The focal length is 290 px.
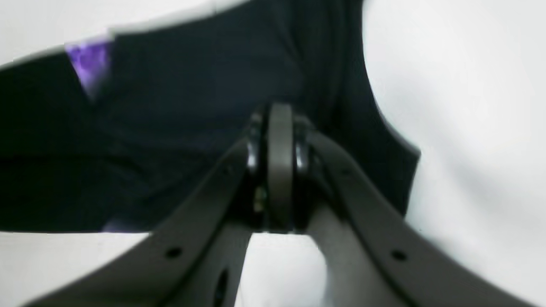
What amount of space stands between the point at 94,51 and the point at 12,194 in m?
0.177

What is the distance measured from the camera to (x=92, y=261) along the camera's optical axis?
0.303 meters

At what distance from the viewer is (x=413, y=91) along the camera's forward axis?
0.235 m

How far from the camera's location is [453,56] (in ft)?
0.745

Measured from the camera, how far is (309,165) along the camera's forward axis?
0.092 metres

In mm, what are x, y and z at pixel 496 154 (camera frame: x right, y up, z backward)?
(172, -1, -215)

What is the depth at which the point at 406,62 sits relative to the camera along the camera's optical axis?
0.237 m

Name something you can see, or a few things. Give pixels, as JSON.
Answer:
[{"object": "black cloth", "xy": [183, 92]}]

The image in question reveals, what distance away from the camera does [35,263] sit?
0.331 meters

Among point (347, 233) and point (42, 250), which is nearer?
point (347, 233)

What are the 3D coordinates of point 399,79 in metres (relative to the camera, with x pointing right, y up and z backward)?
(0.107, 0.062, -0.238)

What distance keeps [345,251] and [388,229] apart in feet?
0.039

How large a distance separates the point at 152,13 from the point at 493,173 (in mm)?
333

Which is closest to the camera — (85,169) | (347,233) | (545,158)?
(347,233)

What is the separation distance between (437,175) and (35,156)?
1.261 ft

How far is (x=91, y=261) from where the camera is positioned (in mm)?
304

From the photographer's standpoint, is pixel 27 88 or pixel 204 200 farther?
pixel 27 88

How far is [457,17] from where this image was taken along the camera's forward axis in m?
0.227
